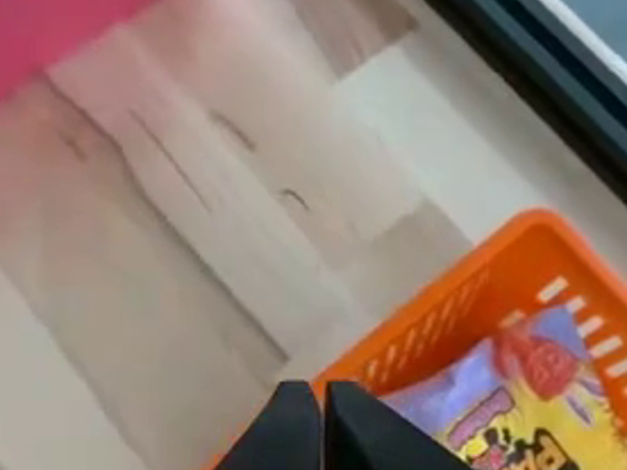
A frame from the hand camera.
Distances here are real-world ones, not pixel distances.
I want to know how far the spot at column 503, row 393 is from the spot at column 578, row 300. ~3.3 centimeters.
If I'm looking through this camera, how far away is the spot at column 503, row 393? ~21.0 centimeters.
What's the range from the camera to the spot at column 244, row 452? ~7.8 centimeters.
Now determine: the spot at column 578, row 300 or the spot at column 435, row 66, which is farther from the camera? The spot at column 435, row 66.
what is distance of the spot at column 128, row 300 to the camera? ~24.1 centimeters.
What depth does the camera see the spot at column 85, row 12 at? ~25.8 centimeters.
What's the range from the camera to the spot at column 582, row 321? ~20.8 centimeters.
